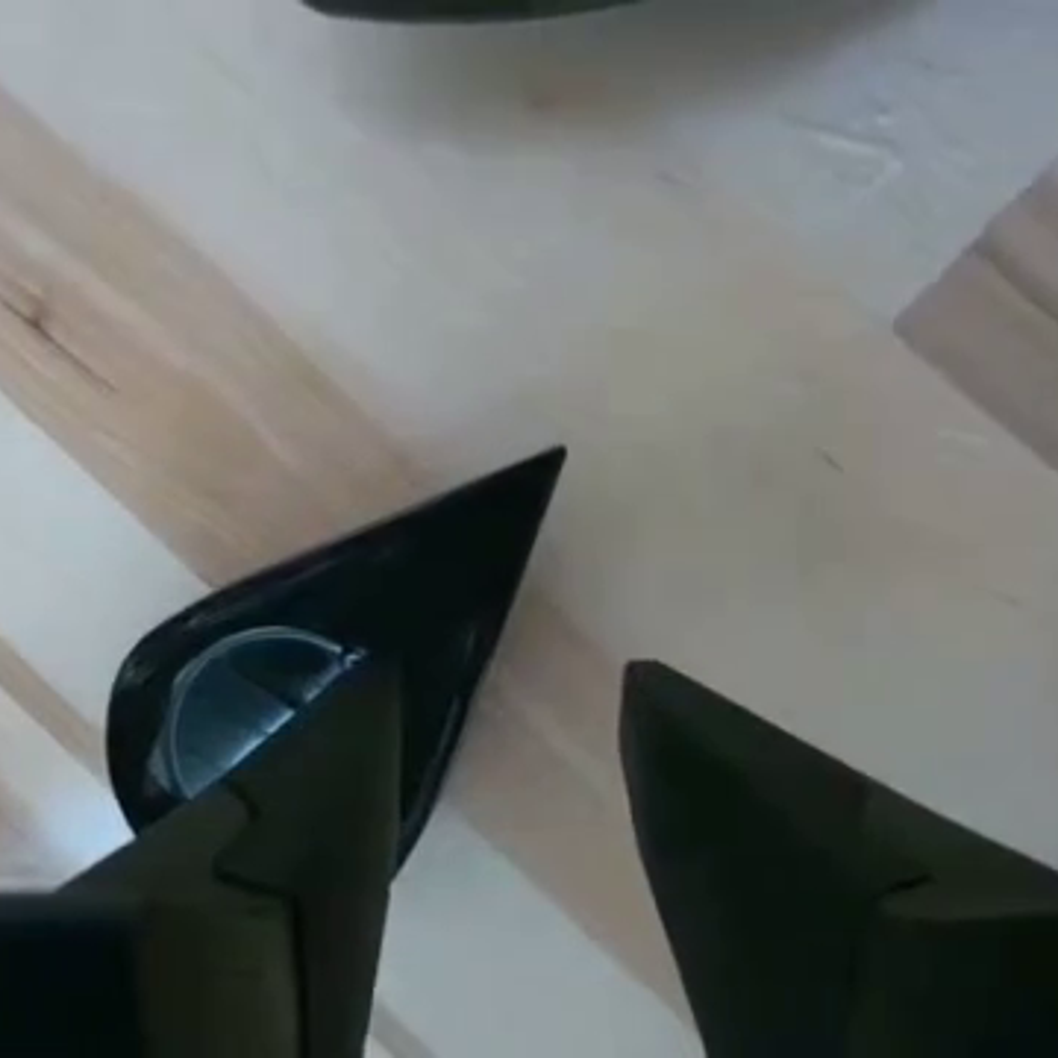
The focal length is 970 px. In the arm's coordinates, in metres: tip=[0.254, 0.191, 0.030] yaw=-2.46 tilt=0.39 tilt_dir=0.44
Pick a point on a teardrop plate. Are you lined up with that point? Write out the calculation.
Teardrop plate: at (336, 630)
Going straight down, the gripper lands at: (574, 616)
Error right in the image: about -0.028 m
Error up in the image: about 0.001 m
Image right, in the arm's axes = (cos(yaw), sin(yaw)) = (cos(-2.46), sin(-2.46)) = (-0.777, -0.630)
Image up, in the arm's axes = (-sin(yaw), cos(yaw)) = (0.630, -0.777)
Move = error right * image right + error up * image up = -0.028 * (-0.777, -0.630) + 0.001 * (0.630, -0.777) = (0.022, 0.017) m
Target = tip + move = (0.254, 0.191) + (0.022, 0.017) = (0.276, 0.208) m
Distance to move = sqrt(0.022^2 + 0.017^2) = 0.028 m
Lined up (within 0.02 m)? 0.028 >= 0.02, so no
